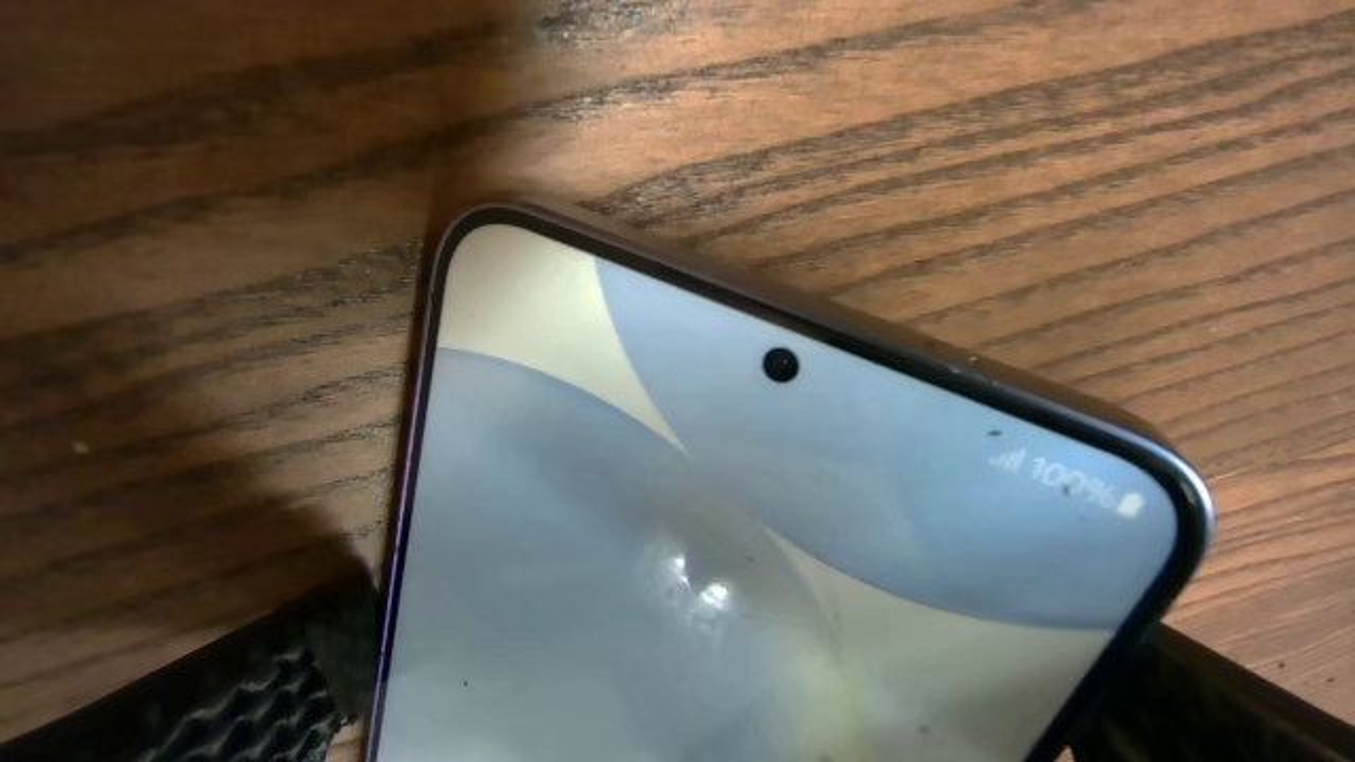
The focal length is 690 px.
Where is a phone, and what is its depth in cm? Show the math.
Pixel: (784, 540)
Endpoints: (402, 475), (1193, 568)
Span in the image = sqrt((1193 - 402)**2 + (568 - 475)**2) = 796 px
True span ~ 9.0 cm
Depth = focal length * true span / span in the image = 690 * 9.0 / 796 = 7.8 cm
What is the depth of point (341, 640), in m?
0.087
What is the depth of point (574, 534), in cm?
8.6
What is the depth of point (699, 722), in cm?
9.3
